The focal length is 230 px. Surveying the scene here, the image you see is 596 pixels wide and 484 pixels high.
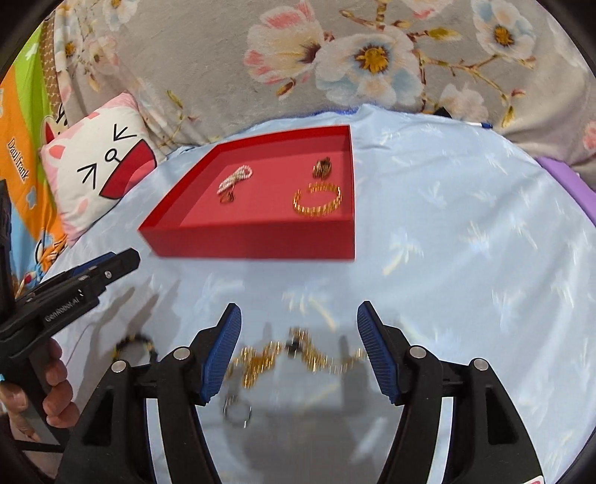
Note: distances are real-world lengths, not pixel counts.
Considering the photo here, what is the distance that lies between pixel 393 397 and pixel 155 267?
279 mm

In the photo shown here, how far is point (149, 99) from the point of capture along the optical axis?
0.436 meters

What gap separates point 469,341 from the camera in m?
0.124

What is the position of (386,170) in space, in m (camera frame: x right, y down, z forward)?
(0.119, -0.110, 0.289)

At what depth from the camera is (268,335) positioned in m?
0.163

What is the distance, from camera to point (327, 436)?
0.105 meters

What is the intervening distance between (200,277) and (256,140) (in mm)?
262

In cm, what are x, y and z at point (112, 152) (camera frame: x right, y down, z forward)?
(-47.1, -24.8, 39.8)

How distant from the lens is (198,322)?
0.180 metres

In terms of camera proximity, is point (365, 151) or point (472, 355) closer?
point (472, 355)

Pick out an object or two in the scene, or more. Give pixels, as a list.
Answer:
- loose gold chain necklace (305, 350)

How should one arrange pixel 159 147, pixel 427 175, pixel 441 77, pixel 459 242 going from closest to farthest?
pixel 459 242 < pixel 427 175 < pixel 441 77 < pixel 159 147

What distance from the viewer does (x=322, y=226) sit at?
0.174 meters

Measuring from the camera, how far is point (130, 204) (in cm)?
41.6

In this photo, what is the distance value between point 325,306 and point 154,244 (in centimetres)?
20.8

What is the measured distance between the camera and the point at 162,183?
416mm

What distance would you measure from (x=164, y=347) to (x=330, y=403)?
0.146 metres

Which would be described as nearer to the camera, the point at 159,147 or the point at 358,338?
the point at 358,338
